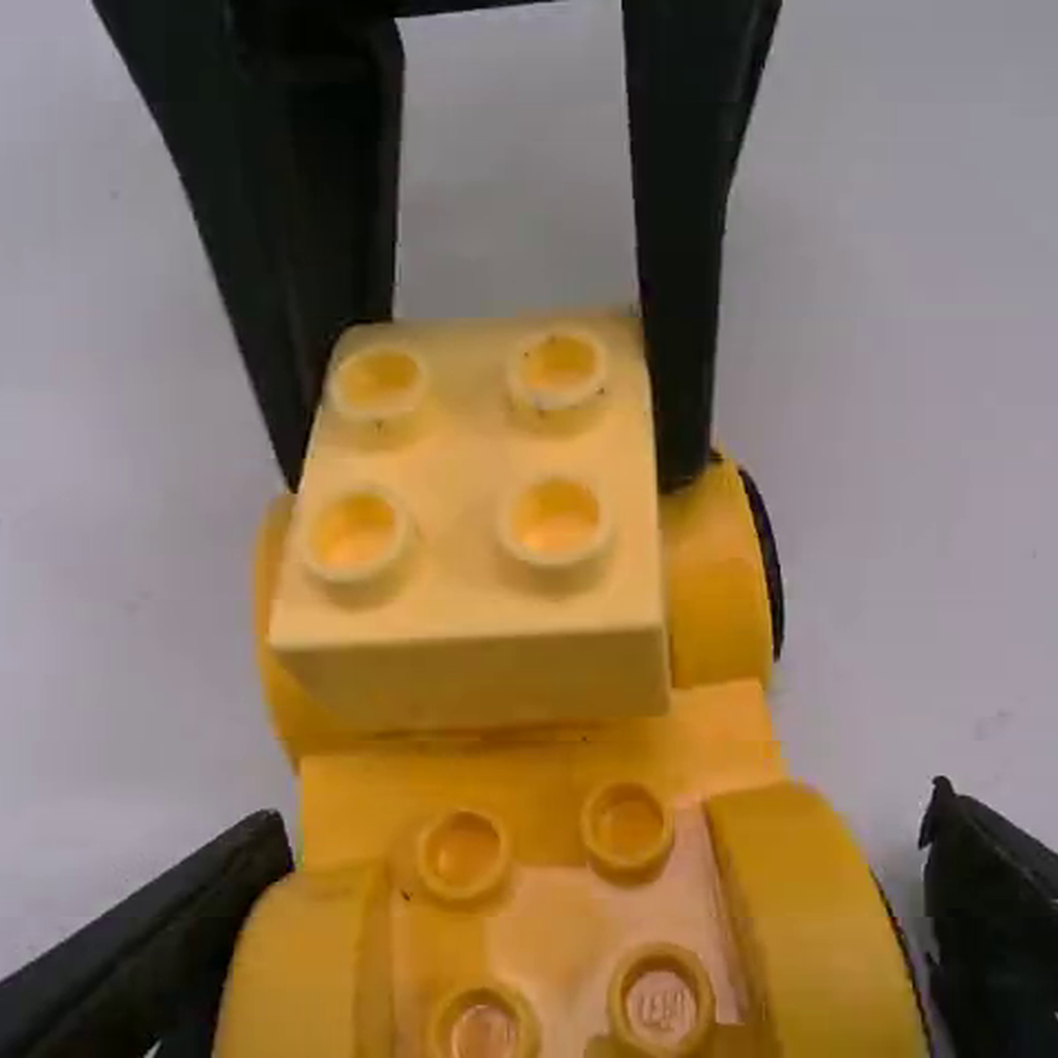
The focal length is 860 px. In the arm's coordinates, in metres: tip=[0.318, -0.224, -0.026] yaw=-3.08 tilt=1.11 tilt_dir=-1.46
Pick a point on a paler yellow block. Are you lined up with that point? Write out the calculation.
Paler yellow block: pixel (477, 530)
Spot straight below the gripper: (609, 849)
Offset right in the picture ~ -0.007 m
Offset up in the picture ~ 0.014 m
Picture right, in the arm's axes = (cos(yaw), sin(yaw)) = (cos(-3.08), sin(-3.08)) = (-0.998, -0.062)
Picture up, in the arm's axes = (-sin(yaw), cos(yaw)) = (0.062, -0.998)
Move = offset right * picture right + offset up * picture up = -0.007 * (-0.998, -0.062) + 0.014 * (0.062, -0.998) = (0.008, -0.014) m
New position = tip + move = (0.318, -0.224) + (0.008, -0.014) = (0.326, -0.238) m
Distance to move = sqrt(0.008**2 + (-0.014)**2) = 0.016 m
Lined up (within 0.02 m)? 0.016 < 0.02, so yes
